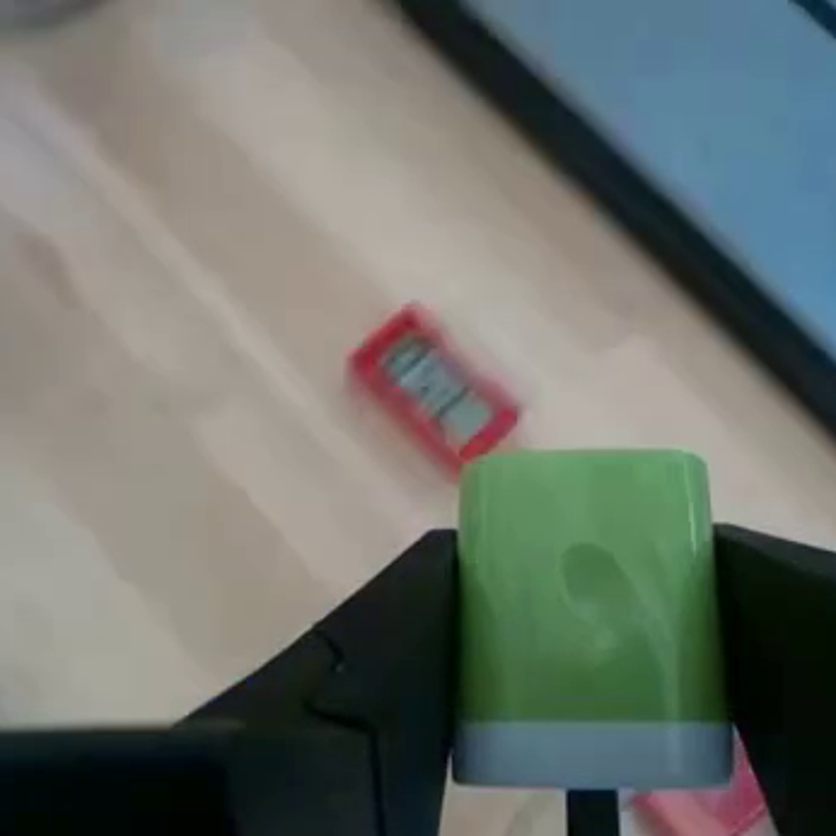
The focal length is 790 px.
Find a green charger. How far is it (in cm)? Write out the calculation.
Pixel: (590, 627)
Edge pixels: (593, 450), (593, 786)
Span in pixels = 786 - 450 = 336 px
Actual span ≈ 3.8 cm
Distance from the camera = focal length · actual span / span in pixels = 790 · 3.8 / 336 = 8.9 cm
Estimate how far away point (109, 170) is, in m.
0.32
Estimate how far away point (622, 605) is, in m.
0.09
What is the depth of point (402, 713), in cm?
6.8
